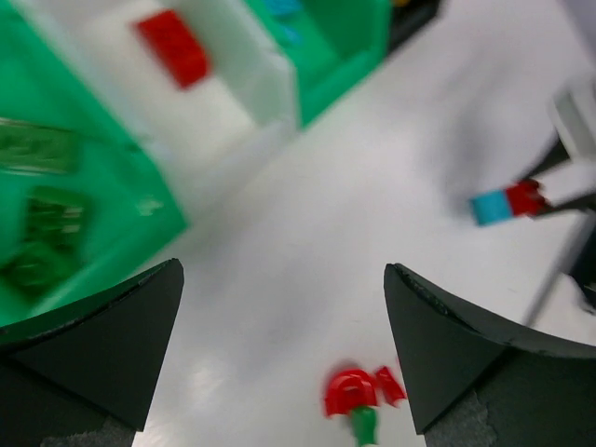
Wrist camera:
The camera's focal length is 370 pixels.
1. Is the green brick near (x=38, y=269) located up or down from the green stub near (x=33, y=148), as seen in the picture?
down
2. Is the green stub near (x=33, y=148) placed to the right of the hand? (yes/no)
no
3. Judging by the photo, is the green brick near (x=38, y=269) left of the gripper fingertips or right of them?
left
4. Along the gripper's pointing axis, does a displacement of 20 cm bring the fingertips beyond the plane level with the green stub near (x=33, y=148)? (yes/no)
yes
